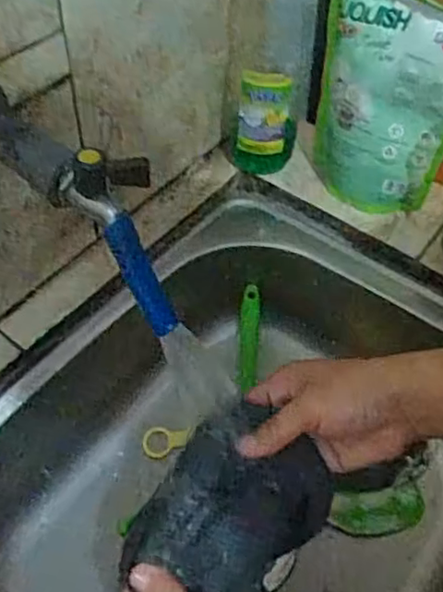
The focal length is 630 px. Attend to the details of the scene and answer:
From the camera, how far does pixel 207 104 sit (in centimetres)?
59.8

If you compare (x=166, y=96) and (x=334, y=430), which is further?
(x=166, y=96)

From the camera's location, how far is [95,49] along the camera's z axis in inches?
17.36

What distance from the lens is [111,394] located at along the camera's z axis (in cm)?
61.7

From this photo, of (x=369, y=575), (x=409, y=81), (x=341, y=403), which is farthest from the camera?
(x=369, y=575)

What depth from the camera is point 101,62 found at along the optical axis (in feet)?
1.491

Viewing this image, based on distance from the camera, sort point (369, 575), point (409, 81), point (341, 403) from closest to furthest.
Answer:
point (341, 403), point (409, 81), point (369, 575)

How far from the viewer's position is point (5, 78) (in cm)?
39.0

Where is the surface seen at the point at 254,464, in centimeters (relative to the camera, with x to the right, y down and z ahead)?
(2.1, 10.7, 41.4)

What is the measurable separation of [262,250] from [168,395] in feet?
0.561

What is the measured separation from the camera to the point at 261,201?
64.4cm

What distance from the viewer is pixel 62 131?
0.453 m

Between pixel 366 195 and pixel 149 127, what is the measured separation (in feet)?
0.705

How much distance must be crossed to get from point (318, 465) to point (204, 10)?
1.220 ft

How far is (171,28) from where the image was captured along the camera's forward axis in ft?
1.627

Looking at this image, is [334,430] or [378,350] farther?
[378,350]

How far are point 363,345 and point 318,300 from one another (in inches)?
2.39

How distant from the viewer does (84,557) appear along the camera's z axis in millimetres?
574

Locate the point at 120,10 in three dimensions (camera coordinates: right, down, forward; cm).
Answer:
(-7.2, -20.4, 44.1)

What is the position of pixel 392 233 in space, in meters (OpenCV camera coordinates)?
(0.163, -0.060, 0.601)

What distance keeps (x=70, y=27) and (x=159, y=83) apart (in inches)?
4.79

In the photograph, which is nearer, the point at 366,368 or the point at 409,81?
the point at 366,368

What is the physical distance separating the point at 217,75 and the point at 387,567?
464 millimetres
